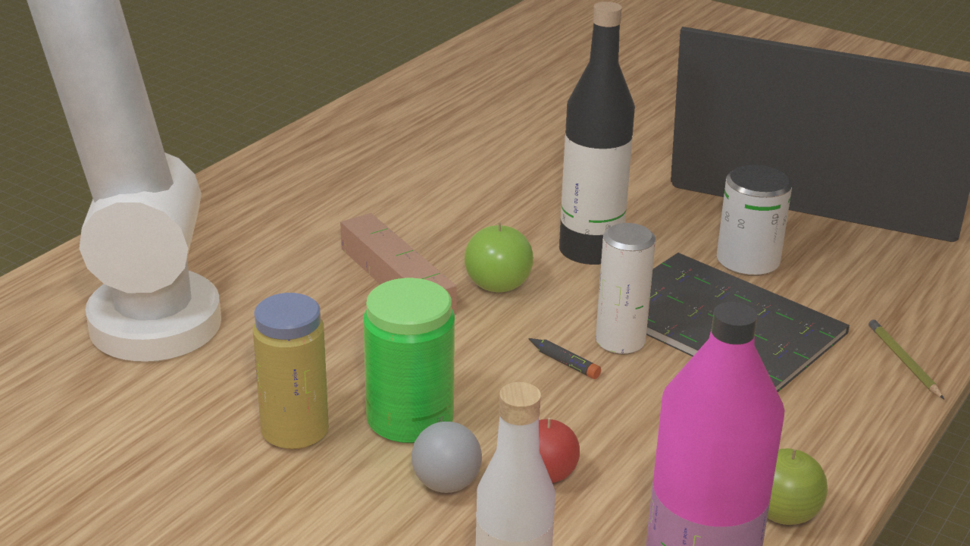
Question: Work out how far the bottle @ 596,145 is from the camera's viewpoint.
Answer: 1.53 meters

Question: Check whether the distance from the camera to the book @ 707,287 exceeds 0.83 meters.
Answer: yes

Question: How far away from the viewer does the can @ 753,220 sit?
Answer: 1.56 meters

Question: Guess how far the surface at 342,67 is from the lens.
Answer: 3.69 meters

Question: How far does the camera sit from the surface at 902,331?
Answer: 1.51 meters

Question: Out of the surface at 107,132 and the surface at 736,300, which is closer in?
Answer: the surface at 107,132

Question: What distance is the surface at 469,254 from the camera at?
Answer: 1.53 meters

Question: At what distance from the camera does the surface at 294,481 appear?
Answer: 1.28 meters

